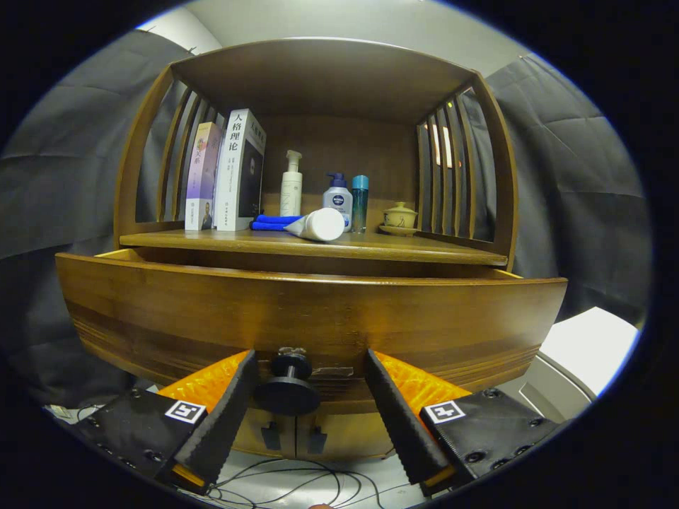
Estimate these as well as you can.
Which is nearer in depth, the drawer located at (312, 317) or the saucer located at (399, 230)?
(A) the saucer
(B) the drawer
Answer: B
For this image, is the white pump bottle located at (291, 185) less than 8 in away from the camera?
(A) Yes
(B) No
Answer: B
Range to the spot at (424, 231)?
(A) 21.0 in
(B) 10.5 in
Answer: A
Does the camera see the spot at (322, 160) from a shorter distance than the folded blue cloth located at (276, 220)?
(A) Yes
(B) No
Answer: B
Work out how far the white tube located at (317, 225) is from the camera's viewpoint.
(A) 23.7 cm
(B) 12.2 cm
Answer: A
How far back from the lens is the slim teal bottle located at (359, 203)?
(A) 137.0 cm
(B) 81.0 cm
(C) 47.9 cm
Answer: C
